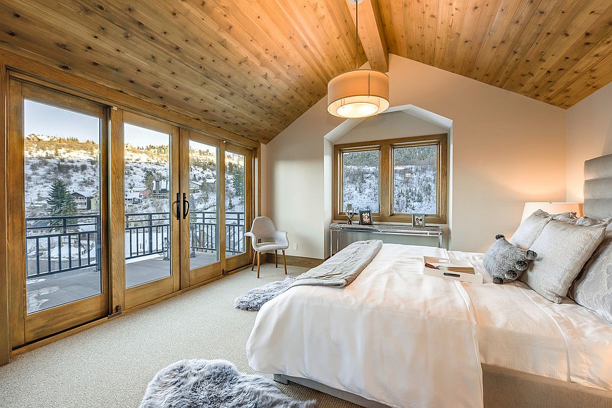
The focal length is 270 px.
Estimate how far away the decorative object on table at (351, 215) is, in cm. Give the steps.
Opposite edges: (348, 203), (352, 224)
Real span ≈ 37.7 cm
Apparent span = √((352 - 348)² + (224 - 203)²) = 21 px
Distance from the camera = focal length · real span / apparent span = 270 · 37.7 / 21 = 484.7 cm
